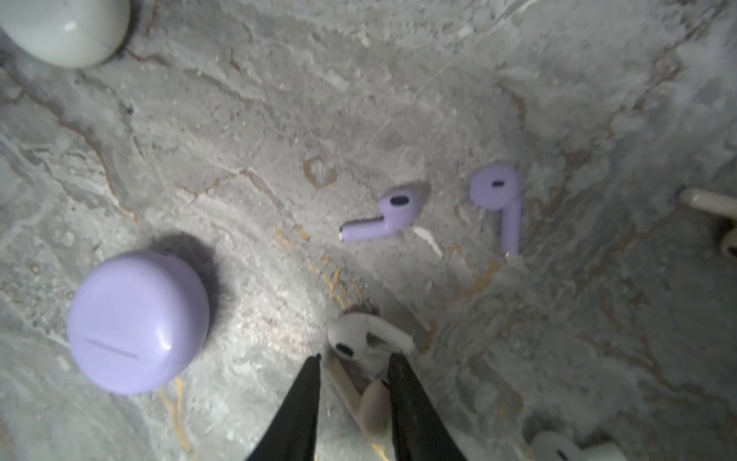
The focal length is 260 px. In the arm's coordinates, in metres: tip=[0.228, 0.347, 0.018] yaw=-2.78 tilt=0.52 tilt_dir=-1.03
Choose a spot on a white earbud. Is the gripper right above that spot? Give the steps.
White earbud: at (350, 339)
Going straight down, the gripper lands at: (355, 358)
Gap right in the image ≈ 0.000 m
Gap up in the image ≈ 0.012 m
Image right, in the arm's axes = (cos(yaw), sin(yaw)) = (cos(-2.78), sin(-2.78)) = (-0.935, -0.354)
Image up, in the arm's axes = (-sin(yaw), cos(yaw)) = (0.354, -0.935)
Move = gap right × image right + gap up × image up = 0.000 × (-0.935, -0.354) + 0.012 × (0.354, -0.935) = (0.004, -0.011) m
New position = tip + move = (0.228, 0.347) + (0.004, -0.011) = (0.232, 0.336) m
Length of the move = √(0.004² + (-0.011)²) = 0.012 m
Lined up (within 0.02 m)? 0.012 < 0.02, so yes
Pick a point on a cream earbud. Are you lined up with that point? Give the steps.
Cream earbud: at (374, 402)
Going straight down, the gripper lands at: (355, 358)
Gap right in the image ≈ 0.008 m
Gap up in the image ≈ -0.010 m
Image right, in the arm's axes = (cos(yaw), sin(yaw)) = (cos(-2.78), sin(-2.78)) = (-0.935, -0.354)
Image up, in the arm's axes = (-sin(yaw), cos(yaw)) = (0.354, -0.935)
Move = gap right × image right + gap up × image up = 0.008 × (-0.935, -0.354) + (-0.010) × (0.354, -0.935) = (-0.011, 0.007) m
New position = tip + move = (0.228, 0.347) + (-0.011, 0.007) = (0.217, 0.354) m
Length of the move = √((-0.011)² + 0.007²) = 0.013 m
Lined up (within 0.02 m)? 0.013 < 0.02, so yes
